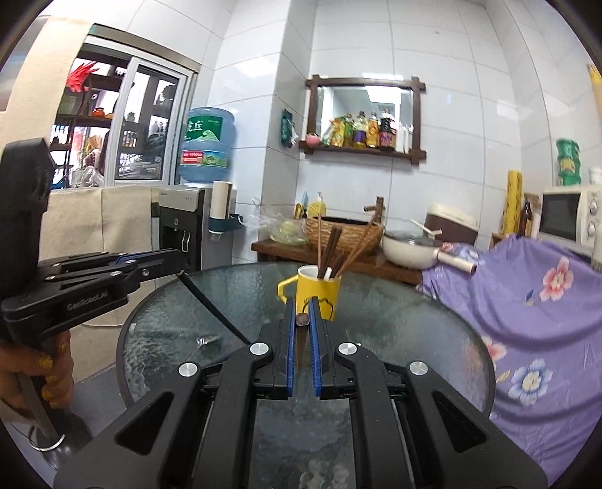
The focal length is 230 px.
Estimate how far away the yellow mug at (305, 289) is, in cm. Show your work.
Actual size: about 12.1 cm
Edge pixels: (278, 284), (338, 295)
Apparent size = sqrt((338 - 278)^2 + (295 - 284)^2) = 61 px
Distance = focal length * actual size / apparent size = 230 * 12.1 / 61 = 45.6 cm
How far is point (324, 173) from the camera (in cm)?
141.0
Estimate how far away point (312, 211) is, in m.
1.387
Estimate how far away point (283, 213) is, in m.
1.386
